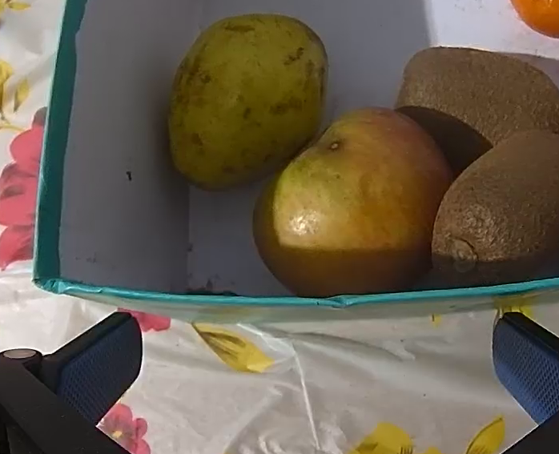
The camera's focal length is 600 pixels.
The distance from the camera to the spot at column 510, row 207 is 152 millimeters.
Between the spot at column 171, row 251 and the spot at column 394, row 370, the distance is 99 millimeters.
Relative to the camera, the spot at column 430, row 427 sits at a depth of 220 millimeters.
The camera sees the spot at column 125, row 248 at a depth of 198 millimeters.
